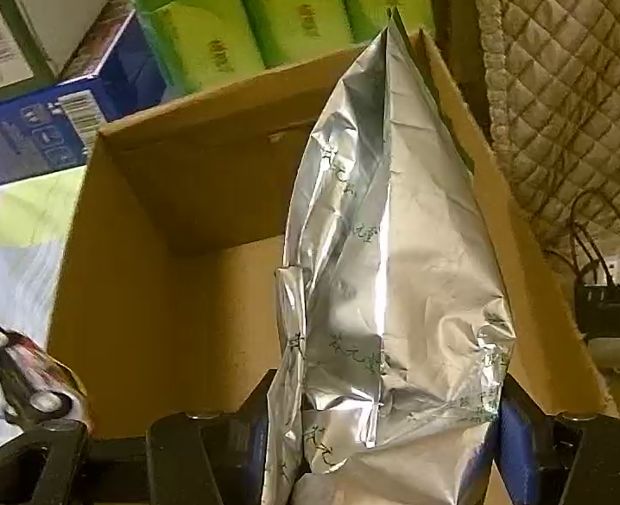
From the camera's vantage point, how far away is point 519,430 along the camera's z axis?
0.105 metres

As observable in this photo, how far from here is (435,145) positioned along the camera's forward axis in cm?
14.5

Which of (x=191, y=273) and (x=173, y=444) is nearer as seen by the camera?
(x=173, y=444)

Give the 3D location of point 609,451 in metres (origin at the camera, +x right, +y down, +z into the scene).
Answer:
(0.041, 0.028, 0.080)

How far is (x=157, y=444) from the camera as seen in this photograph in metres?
0.090

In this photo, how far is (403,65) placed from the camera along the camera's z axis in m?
0.154

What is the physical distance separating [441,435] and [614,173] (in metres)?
0.683

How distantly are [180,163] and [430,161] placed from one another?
28.8 cm

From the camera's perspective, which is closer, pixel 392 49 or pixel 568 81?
pixel 392 49

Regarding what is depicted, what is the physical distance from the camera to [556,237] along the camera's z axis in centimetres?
74.9

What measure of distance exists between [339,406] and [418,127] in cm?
6.6

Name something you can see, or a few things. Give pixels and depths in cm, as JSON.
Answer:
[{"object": "blue carton", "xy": [21, 137], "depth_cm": 58.2}, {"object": "car", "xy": [34, 379], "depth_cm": 17.7}, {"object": "silver foil bag", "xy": [392, 258], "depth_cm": 13.2}]

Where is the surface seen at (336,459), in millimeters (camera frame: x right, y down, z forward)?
(4, 38, 116)

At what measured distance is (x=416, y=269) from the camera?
5.20 inches

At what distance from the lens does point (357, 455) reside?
11.6cm

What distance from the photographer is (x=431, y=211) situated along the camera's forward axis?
137 millimetres

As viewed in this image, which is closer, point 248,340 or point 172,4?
point 248,340

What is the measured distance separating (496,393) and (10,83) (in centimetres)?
55.6
